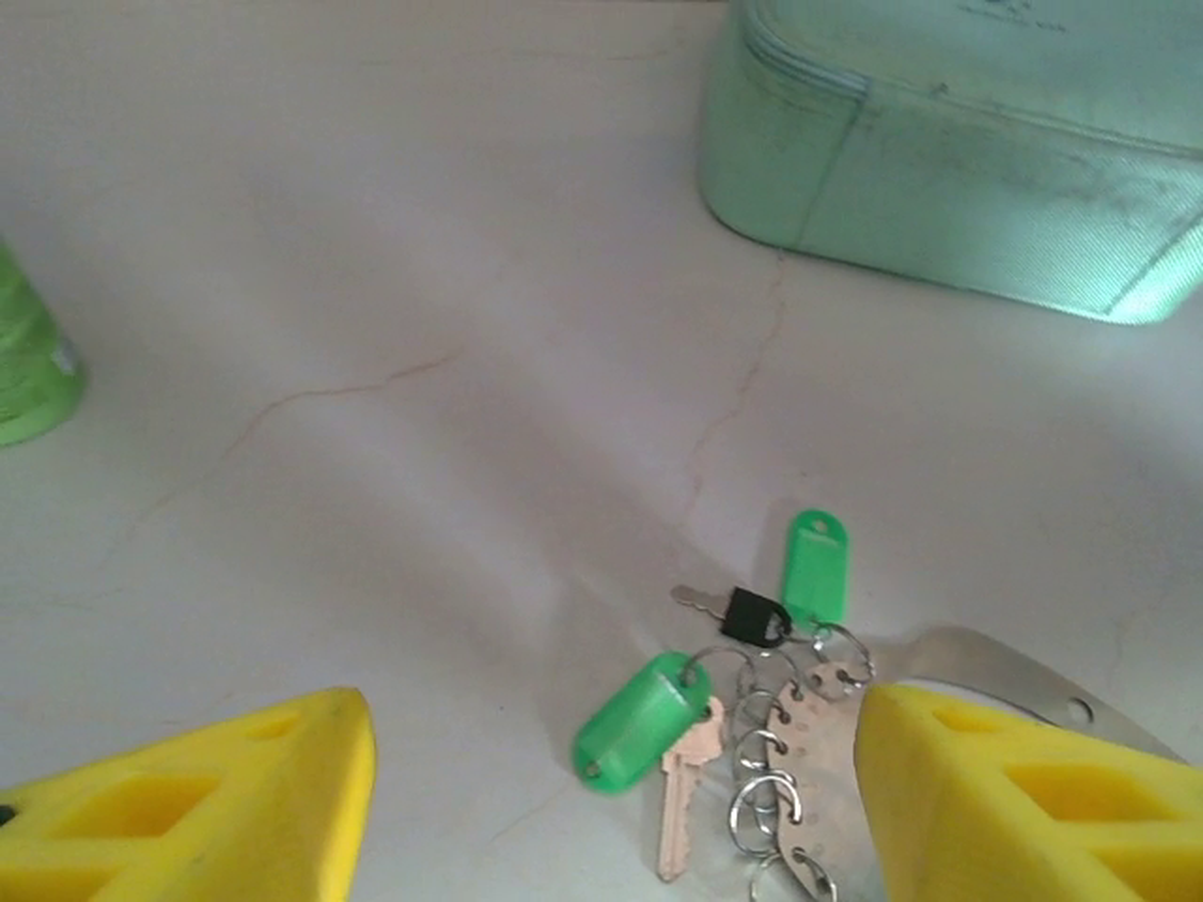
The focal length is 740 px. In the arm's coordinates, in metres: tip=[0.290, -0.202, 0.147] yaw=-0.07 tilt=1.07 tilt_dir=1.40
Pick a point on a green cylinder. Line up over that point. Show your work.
Green cylinder: at (40, 367)
Spot straight below the gripper: (530, 853)
Gap right in the image ≈ -0.167 m
Gap up in the image ≈ 0.133 m
Image right, in the arm's axes = (cos(yaw), sin(yaw)) = (cos(-0.07), sin(-0.07)) = (0.998, -0.070)
Image up, in the arm's axes = (-sin(yaw), cos(yaw)) = (0.070, 0.998)
Move = gap right × image right + gap up × image up = -0.167 × (0.998, -0.070) + 0.133 × (0.070, 0.998) = (-0.157, 0.144) m
Target = tip + move = (0.290, -0.202) + (-0.157, 0.144) = (0.133, -0.058) m
Distance to move = √((-0.157)² + 0.144²) = 0.213 m
Lined up before moving (within 0.02 m)? 0.213 ≥ 0.02, so no
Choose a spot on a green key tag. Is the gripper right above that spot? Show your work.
Green key tag: at (624, 741)
Spot straight below the gripper: (530, 853)
Gap right in the image ≈ 0.025 m
Gap up in the image ≈ 0.028 m
Image right, in the arm's axes = (cos(yaw), sin(yaw)) = (cos(-0.07), sin(-0.07)) = (0.998, -0.070)
Image up, in the arm's axes = (-sin(yaw), cos(yaw)) = (0.070, 0.998)
Move = gap right × image right + gap up × image up = 0.025 × (0.998, -0.070) + 0.028 × (0.070, 0.998) = (0.027, 0.026) m
Target = tip + move = (0.290, -0.202) + (0.027, 0.026) = (0.317, -0.176) m
Distance to move = √(0.027² + 0.026²) = 0.037 m
Lined up (within 0.02 m)? 0.037 ≥ 0.02, so no
